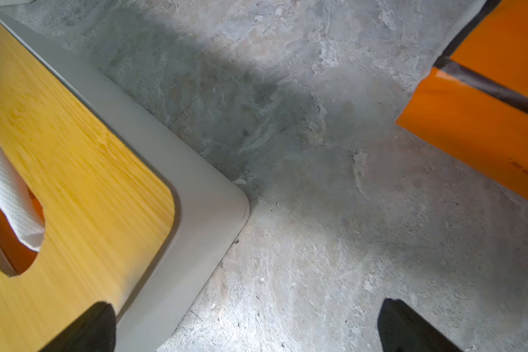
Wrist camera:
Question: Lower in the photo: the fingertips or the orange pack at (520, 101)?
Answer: The fingertips

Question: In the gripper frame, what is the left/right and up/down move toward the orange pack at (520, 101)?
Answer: Right: 87mm, up: 64mm

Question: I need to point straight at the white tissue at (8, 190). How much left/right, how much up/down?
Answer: Left: 121mm, up: 12mm

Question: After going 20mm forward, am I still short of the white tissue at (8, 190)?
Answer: Yes

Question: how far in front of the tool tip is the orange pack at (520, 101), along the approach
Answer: Approximately 23mm

